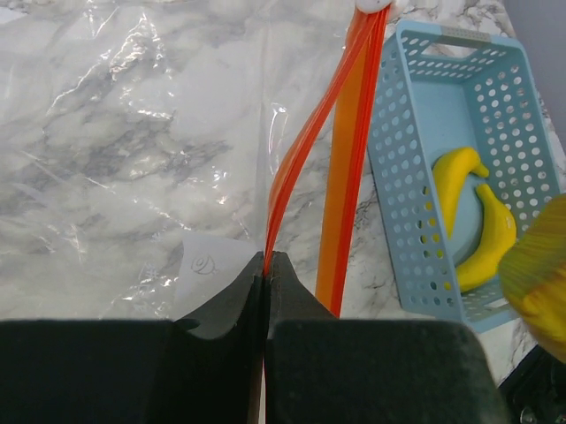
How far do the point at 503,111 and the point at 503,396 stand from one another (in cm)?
35.2

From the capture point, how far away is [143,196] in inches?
11.02

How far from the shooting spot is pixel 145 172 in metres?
0.284

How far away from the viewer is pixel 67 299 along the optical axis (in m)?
0.246

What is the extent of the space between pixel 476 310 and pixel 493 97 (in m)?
0.281

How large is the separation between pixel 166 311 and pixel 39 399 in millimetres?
262

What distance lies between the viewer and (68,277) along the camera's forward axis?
0.249 m

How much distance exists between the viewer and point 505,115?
435 mm

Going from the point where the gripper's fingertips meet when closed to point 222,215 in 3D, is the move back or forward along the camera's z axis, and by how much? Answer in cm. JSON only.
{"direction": "forward", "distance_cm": 15.7}

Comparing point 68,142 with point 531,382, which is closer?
point 68,142

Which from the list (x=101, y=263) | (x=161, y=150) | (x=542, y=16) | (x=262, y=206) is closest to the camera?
(x=101, y=263)

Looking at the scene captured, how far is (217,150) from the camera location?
31.3 cm

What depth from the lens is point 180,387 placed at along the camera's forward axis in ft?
0.120

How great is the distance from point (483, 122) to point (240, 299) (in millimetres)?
484

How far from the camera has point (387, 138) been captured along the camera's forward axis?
353mm

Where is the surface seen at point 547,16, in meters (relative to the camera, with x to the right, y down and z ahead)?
(0.426, -0.326, 0.560)

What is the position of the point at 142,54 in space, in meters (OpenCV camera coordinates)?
(-0.125, -0.141, 0.298)

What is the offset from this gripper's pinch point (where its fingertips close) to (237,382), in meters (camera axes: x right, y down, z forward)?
(-0.001, 0.008, -0.094)

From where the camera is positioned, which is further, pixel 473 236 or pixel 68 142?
pixel 473 236

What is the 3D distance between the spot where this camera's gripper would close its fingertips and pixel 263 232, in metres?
0.171

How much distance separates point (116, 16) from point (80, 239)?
0.634ft

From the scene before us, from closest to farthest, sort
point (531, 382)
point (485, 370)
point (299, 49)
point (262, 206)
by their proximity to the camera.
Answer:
1. point (485, 370)
2. point (262, 206)
3. point (299, 49)
4. point (531, 382)

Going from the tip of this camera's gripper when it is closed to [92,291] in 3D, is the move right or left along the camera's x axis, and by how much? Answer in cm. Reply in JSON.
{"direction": "left", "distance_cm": 13.6}

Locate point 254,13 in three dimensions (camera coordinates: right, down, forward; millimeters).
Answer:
(-33, -210, 355)

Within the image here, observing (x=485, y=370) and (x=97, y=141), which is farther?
(x=97, y=141)

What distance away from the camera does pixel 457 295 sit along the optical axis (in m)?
0.298

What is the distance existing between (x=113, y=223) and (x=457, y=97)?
1.483 feet
